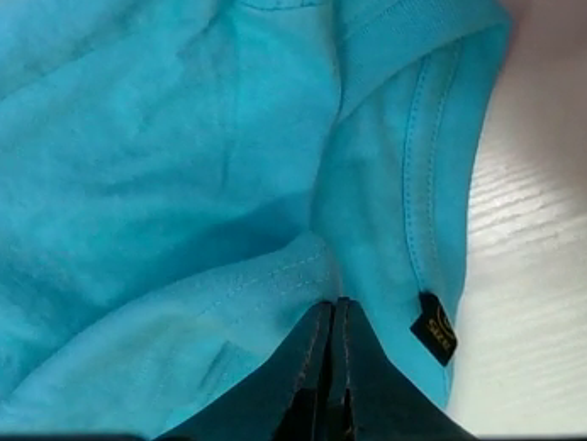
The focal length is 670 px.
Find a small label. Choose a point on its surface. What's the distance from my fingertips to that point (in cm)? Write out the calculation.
Where the fingertips would meet: at (336, 315), depth ≈ 14.9 cm
Small label: at (435, 328), depth ≈ 20.7 cm
Forward = object depth - fingertip depth = 20.7 - 14.9 = 5.8 cm
Right of the fingertips ≈ 2.8 cm
Down from the fingertips ≈ 1.2 cm
Distance = √(forward² + right² + down²) = √(5.8² + 2.8² + 1.2²) = 6.6 cm
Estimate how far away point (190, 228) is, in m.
0.204
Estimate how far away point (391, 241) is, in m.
0.208
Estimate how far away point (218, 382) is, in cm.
21.9
